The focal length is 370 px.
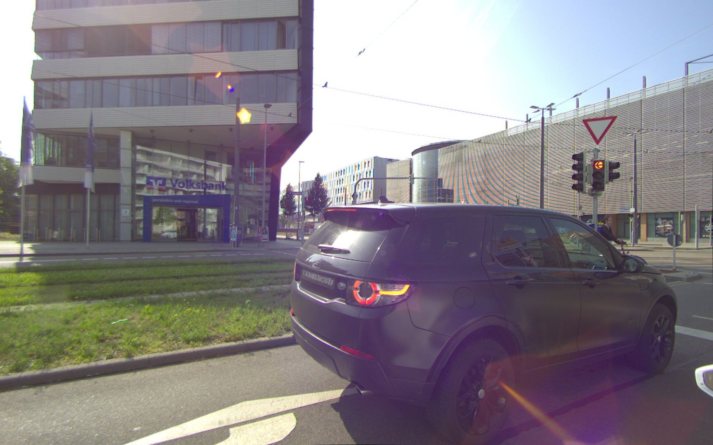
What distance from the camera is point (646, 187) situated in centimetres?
5710

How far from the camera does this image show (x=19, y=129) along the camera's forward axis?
1722 centimetres

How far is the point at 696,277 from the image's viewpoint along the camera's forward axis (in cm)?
1018

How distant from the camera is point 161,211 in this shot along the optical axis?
31.1 m

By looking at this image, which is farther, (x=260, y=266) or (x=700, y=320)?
(x=260, y=266)

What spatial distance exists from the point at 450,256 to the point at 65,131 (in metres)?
35.8

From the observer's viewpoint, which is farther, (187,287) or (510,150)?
(510,150)

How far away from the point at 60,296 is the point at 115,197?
28.6 meters

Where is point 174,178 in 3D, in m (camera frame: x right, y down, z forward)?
(-15.74, -3.83, 31.20)

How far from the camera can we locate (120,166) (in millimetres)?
27895

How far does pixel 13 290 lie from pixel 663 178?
7160 cm

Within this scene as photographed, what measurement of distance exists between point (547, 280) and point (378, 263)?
4.92 feet

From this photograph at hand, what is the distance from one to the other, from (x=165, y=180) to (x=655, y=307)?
33.6 m

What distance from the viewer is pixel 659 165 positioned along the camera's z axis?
5562cm

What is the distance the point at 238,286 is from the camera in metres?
7.17

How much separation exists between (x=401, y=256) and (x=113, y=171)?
3404 centimetres

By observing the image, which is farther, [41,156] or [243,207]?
[243,207]

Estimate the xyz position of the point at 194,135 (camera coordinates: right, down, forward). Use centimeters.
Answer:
(-1344, -708, 2987)

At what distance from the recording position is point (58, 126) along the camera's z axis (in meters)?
27.5

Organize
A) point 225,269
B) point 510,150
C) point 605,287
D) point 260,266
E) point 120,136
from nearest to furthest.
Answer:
point 605,287
point 225,269
point 260,266
point 120,136
point 510,150

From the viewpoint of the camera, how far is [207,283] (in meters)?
8.07

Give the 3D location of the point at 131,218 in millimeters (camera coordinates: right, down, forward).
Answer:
(-18489, -486, 29711)

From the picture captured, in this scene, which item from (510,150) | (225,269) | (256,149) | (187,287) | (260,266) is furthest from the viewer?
(510,150)
